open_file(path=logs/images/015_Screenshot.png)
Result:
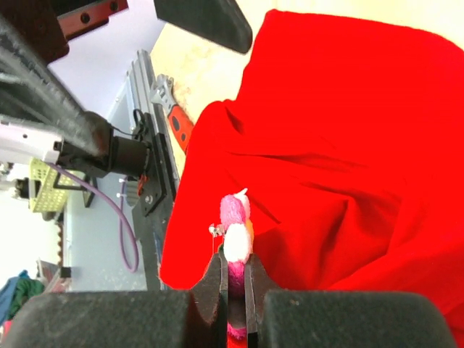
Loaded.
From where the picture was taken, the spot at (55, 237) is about 2772 mm away.
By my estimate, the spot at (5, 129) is 427 mm from the camera.
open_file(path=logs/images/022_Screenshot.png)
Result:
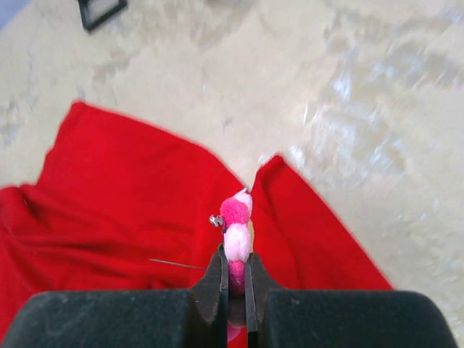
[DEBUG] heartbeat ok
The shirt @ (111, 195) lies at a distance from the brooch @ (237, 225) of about 231 mm.
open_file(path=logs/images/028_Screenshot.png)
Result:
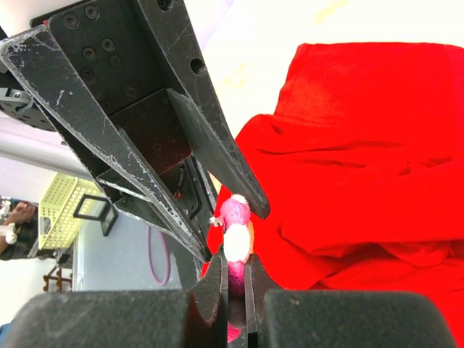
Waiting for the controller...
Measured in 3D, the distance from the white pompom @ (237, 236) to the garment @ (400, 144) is 240 mm.
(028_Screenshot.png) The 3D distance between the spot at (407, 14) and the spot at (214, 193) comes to 352 mm.
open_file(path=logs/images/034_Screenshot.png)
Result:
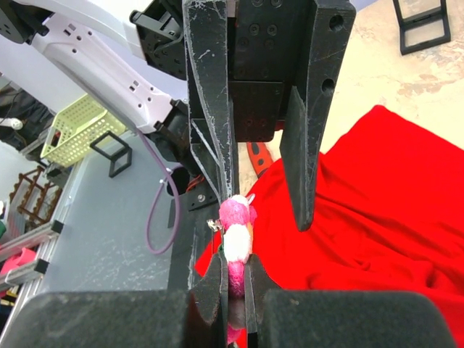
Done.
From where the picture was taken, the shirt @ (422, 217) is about 347 mm away.
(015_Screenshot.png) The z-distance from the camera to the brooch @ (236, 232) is 131 mm.
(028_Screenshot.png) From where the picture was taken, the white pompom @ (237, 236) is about 130 mm away.
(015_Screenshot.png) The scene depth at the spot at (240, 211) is 136 mm.
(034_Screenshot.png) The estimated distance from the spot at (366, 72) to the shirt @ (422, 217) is 291 mm.
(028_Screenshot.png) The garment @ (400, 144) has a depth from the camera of 298 mm.
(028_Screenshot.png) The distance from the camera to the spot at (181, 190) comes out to 587 mm.
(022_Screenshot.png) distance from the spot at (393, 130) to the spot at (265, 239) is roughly 131 mm
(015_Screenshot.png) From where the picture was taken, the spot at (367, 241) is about 216 mm away.
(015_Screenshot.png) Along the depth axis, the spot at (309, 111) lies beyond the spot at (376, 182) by 69 mm.
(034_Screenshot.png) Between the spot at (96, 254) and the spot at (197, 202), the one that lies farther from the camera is the spot at (96, 254).
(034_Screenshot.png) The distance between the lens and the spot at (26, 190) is 2772 mm.
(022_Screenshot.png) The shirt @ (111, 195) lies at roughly 327 mm from the camera.
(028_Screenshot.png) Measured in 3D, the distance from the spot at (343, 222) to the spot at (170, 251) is 410 mm.
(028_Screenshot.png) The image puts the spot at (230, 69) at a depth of 604 mm.
